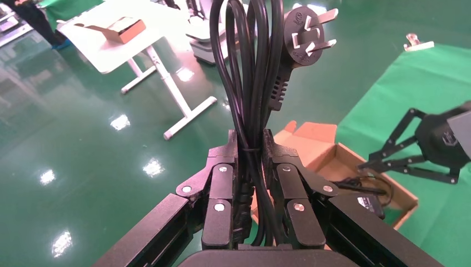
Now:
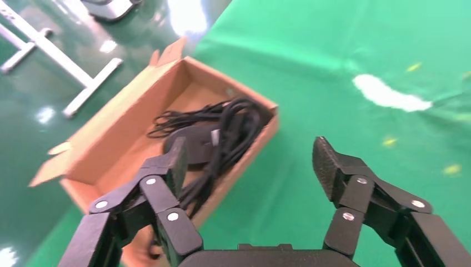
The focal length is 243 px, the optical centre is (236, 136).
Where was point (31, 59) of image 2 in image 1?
[142, 84]
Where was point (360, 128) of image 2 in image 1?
out of view
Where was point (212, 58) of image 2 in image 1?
[349, 142]
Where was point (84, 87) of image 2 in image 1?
[184, 116]
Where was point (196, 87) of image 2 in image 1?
[338, 162]
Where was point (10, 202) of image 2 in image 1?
[112, 199]
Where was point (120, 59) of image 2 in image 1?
[215, 98]
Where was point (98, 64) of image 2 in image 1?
[195, 98]
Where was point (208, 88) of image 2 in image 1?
[348, 166]
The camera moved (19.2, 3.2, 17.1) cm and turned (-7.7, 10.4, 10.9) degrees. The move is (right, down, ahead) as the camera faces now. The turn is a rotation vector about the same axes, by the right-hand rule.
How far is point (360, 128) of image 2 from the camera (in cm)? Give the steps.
In image 1: out of view, so can't triangulate
Depth by eye: about 31.9 cm
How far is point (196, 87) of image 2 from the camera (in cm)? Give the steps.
In image 1: (338, 162)
Lens distortion: small
With the camera's turn undone = (338, 162) rotated by (7.7, -10.4, -10.9) degrees = (289, 114)
Parallax in x = 289 - 196 = 93 px
Pixels from centre = 289 - 236 = 53 px
Depth = (focal length * move right - pixels from centre * move ahead) / parallax = (243 * 19.2 - 53 * 17.1) / 93 = (4665.6 - 906.3) / 93 = 3759.3 / 93 = 40.4 cm
